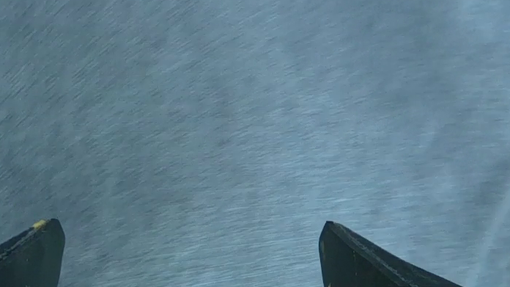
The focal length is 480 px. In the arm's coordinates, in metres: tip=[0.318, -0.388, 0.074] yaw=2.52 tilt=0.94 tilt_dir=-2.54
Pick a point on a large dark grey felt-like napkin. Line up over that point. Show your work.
Large dark grey felt-like napkin: at (194, 78)
Going straight down, the gripper lands at: (134, 219)
Error right in the picture ≈ 0.024 m
Error up in the picture ≈ 0.060 m
Picture right, in the arm's axes = (cos(yaw), sin(yaw)) = (cos(2.52), sin(2.52)) = (-0.813, 0.582)
Picture up, in the arm's axes = (-sin(yaw), cos(yaw)) = (-0.582, -0.813)
Move = error right × picture right + error up × picture up = 0.024 × (-0.813, 0.582) + 0.060 × (-0.582, -0.813) = (-0.054, -0.035) m
New position = tip + move = (0.318, -0.388) + (-0.054, -0.035) = (0.264, -0.423) m
Length of the move = √((-0.054)² + (-0.035)²) = 0.064 m
Lined up already (within 0.02 m)? 0.064 ≥ 0.02, so no
